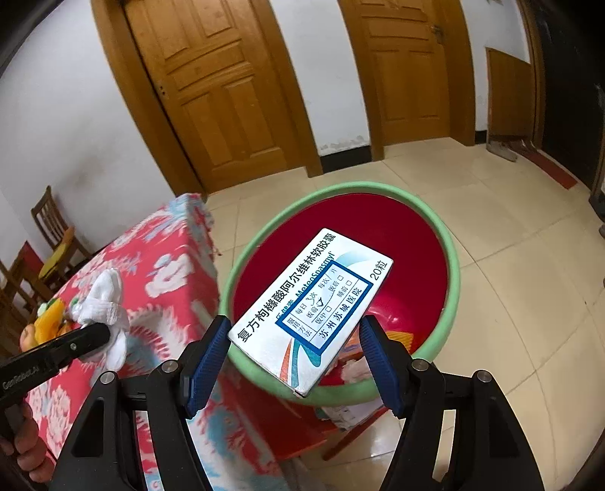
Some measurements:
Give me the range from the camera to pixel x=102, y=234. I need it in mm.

~1452 mm

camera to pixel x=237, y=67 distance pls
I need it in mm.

~1062 mm

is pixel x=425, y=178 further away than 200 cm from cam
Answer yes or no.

no

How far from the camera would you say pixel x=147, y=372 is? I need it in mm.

~157 mm

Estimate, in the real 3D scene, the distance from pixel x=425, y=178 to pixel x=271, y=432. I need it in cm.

~140.5 cm

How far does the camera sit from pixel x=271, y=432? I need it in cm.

~18.8 cm

